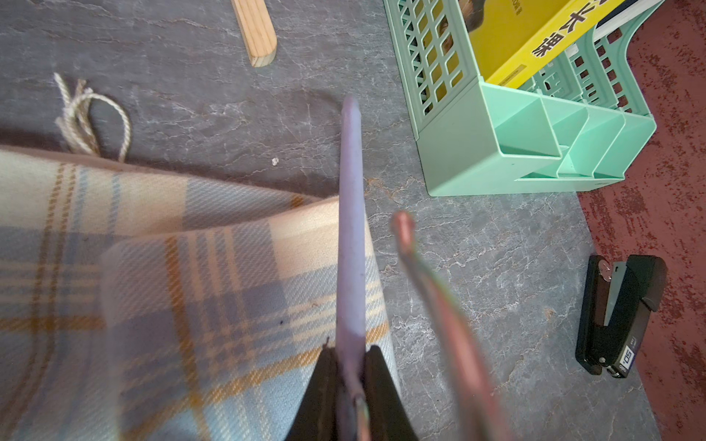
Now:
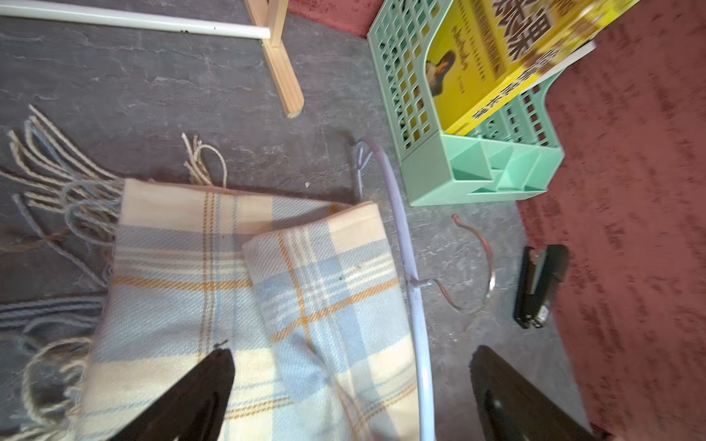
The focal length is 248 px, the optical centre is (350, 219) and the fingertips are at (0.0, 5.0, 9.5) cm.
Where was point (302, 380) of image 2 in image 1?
out of view
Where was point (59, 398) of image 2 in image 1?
out of view
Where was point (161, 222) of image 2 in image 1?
out of view
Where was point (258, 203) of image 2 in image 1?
[160, 186]
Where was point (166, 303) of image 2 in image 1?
out of view
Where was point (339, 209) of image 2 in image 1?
[303, 203]
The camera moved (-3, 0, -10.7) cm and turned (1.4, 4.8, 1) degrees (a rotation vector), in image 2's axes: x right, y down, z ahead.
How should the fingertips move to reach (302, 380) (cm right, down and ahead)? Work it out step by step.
Same point in image 1: out of view, so can't triangulate
Estimated depth ≈ 22.9 cm
Right of the camera ≈ -4.4 cm
Down from the camera ≈ 14.0 cm
Offset = (right, down, depth) − fingertips = (-4.4, 14.0, 22.9) − (0.0, 5.0, 9.5) = (-4.4, 9.0, 13.4) cm
Between the fingers? no
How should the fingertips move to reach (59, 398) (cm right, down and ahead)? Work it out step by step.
Same point in image 1: out of view, so can't triangulate
Estimated depth ≈ 17.1 cm
Right of the camera ≈ -20.2 cm
Down from the camera ≈ 11.6 cm
Offset = (right, down, depth) − fingertips = (-20.2, 11.6, 17.1) − (0.0, 5.0, 9.5) = (-20.2, 6.6, 7.6) cm
Between the fingers? no
